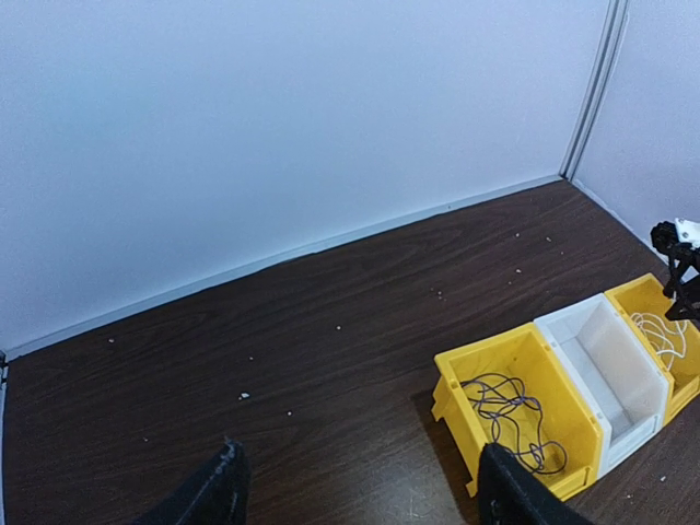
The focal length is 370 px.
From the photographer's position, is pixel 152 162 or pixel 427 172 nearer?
pixel 152 162

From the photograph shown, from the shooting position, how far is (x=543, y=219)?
1.992ft

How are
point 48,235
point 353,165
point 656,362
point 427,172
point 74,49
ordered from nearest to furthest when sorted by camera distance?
point 74,49 < point 656,362 < point 48,235 < point 353,165 < point 427,172

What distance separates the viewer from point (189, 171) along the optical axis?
394 mm

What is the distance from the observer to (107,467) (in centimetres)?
29.9

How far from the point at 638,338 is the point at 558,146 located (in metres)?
0.507

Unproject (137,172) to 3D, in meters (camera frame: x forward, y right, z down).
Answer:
(0.360, -0.256, -0.117)

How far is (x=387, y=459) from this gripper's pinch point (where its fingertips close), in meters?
0.274

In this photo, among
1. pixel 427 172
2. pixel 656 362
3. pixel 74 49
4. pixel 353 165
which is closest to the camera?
pixel 74 49

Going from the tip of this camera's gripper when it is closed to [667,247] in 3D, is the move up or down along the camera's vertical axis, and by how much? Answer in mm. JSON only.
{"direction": "up", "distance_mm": 80}

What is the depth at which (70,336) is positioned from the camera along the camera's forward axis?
41.1 centimetres

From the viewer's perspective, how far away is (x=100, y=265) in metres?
0.406

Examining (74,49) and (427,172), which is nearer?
(74,49)

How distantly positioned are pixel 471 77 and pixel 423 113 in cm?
9.9

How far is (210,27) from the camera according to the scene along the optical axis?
0.296m

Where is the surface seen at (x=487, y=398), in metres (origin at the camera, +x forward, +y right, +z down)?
(0.373, 0.141, 0.138)

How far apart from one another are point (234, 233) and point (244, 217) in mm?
28

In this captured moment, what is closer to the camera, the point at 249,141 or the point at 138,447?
the point at 138,447

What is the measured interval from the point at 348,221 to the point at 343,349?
0.222 metres

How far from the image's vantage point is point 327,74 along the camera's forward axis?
0.393 meters

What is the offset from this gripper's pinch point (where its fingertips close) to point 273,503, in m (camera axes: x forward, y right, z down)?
(0.204, -0.082, 0.166)

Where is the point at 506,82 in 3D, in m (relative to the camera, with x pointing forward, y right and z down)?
(0.513, 0.240, -0.311)

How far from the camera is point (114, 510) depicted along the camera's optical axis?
268mm

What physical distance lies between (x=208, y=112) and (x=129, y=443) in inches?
14.88

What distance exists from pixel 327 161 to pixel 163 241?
24.3 centimetres

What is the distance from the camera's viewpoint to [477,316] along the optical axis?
0.457 meters

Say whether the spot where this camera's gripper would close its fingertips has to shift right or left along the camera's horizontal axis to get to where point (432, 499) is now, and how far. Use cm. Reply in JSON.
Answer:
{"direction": "right", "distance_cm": 6.9}
